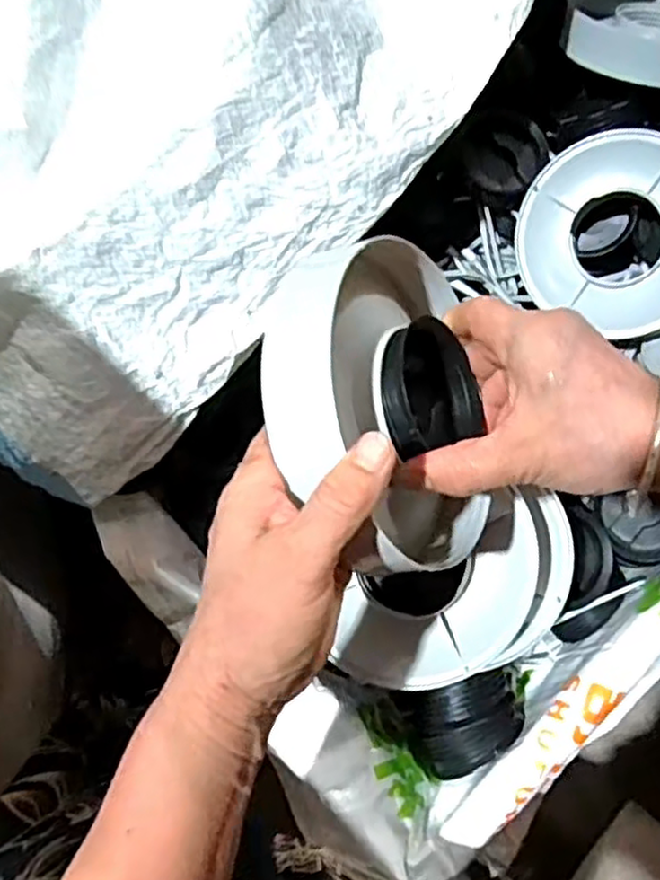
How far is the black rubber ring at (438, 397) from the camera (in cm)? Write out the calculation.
Edge pixels: (410, 322), (451, 445)
Physical span ~ 6.2 cm
Apparent span = sqrt((451 - 410)**2 + (445 - 322)**2) = 130 px
Focal length ~ 720 px
Depth = focal length * physical span / apparent span = 720 * 6.2 / 130 = 34.3 cm
